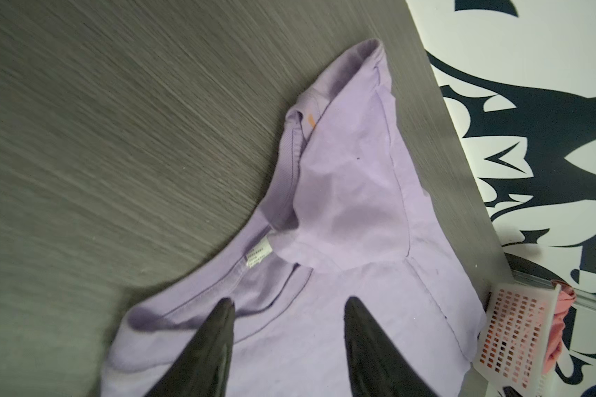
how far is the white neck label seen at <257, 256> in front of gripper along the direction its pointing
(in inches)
3.0 inches more.

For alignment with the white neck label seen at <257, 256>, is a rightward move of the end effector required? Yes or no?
No

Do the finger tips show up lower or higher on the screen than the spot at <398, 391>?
The finger tips are higher in the 2D image.

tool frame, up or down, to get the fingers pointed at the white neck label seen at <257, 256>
Move down.

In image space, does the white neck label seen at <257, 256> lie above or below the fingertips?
The white neck label seen at <257, 256> appears above the fingertips in the photo.

